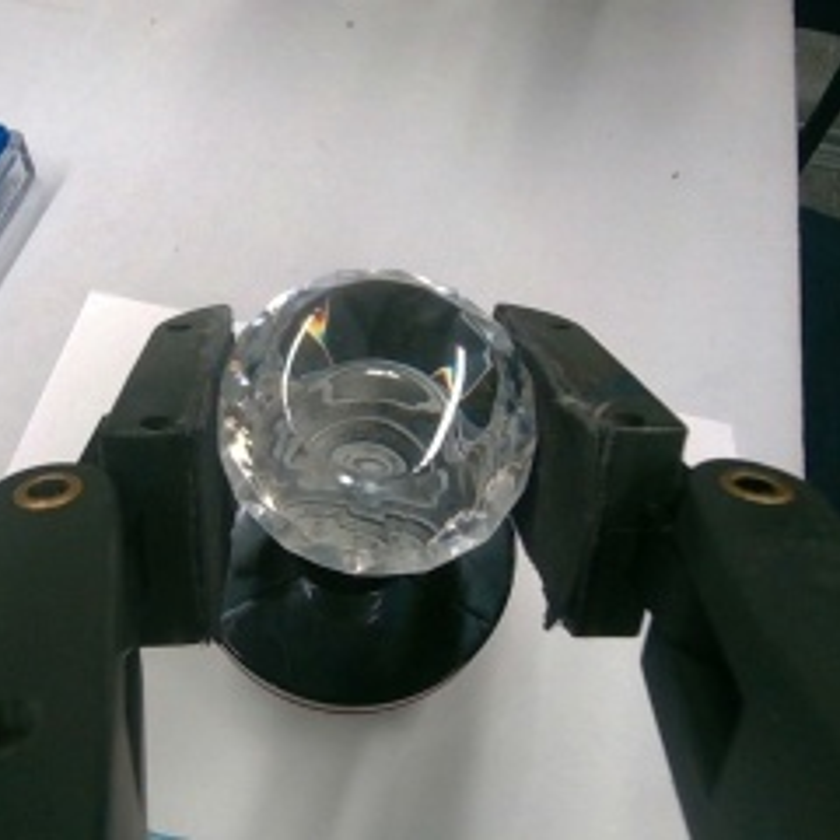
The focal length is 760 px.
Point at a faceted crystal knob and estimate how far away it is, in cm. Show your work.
Position in the image: (376, 393)
Edge pixels: (378, 274), (378, 572)
Size in the image = 572 − 274 = 298 px
True size ≈ 3.8 cm
Depth = focal length × true size ÷ size in the image = 760 × 3.8 ÷ 298 = 9.7 cm
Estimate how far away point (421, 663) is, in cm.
10.5
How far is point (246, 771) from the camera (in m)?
0.132
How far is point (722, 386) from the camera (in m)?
0.171
